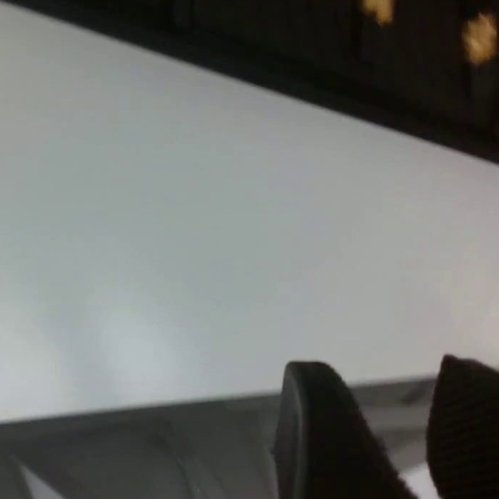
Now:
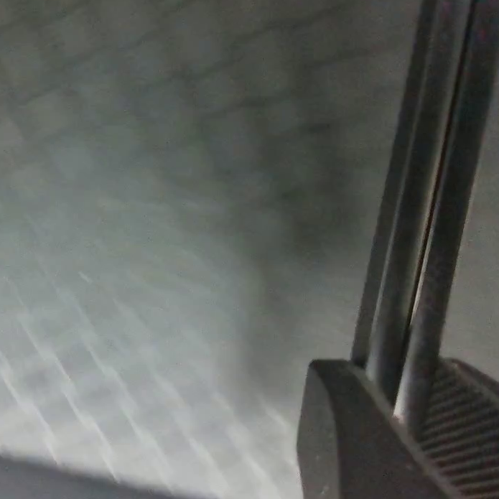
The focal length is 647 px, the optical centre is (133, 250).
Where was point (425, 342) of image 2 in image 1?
moved
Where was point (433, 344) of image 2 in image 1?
moved
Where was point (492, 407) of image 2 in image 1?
on the gripper
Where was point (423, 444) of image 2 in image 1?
on the gripper
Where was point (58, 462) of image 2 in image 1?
out of view
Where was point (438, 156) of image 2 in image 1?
out of view
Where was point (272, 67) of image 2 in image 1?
out of view
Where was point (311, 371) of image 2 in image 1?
on the gripper
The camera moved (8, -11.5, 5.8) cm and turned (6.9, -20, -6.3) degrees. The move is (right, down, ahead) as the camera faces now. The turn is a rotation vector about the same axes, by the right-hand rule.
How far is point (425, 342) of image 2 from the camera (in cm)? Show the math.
In image 1: it moved, so can't triangulate
Estimated depth ≈ 11.1 cm
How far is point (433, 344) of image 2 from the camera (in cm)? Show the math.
In image 1: it moved, so can't triangulate
Estimated depth ≈ 11.2 cm
